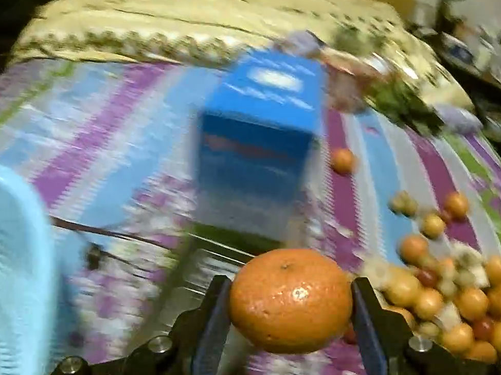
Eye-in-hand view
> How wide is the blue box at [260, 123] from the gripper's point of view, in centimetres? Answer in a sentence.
A gripper closing on the blue box at [260, 123] needs an opening of about 7.3 cm.
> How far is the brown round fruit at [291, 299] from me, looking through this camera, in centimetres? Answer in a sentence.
Measured from the camera, the brown round fruit at [291, 299] is 10.0 cm away.
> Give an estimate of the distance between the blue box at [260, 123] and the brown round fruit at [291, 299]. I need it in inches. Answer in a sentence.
The real-world distance between the blue box at [260, 123] and the brown round fruit at [291, 299] is approximately 4.9 in.
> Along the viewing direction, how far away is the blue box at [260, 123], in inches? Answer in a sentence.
Seen from the camera, the blue box at [260, 123] lies at a depth of 7.5 in.
